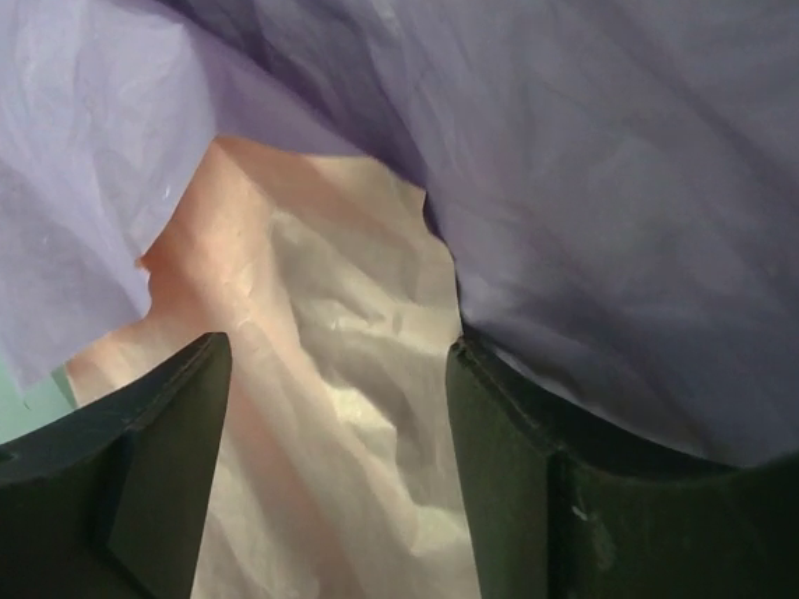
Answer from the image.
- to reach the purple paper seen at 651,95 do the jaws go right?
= Yes.
